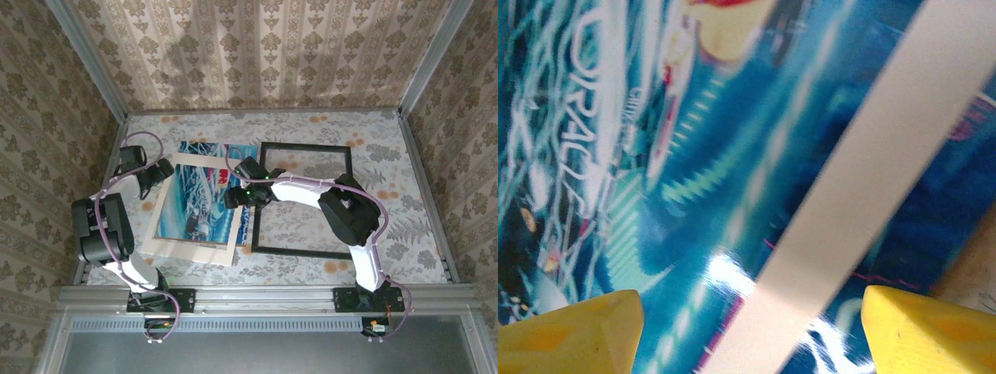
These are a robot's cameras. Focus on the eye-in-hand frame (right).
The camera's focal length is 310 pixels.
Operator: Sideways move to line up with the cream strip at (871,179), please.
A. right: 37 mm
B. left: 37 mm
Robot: A
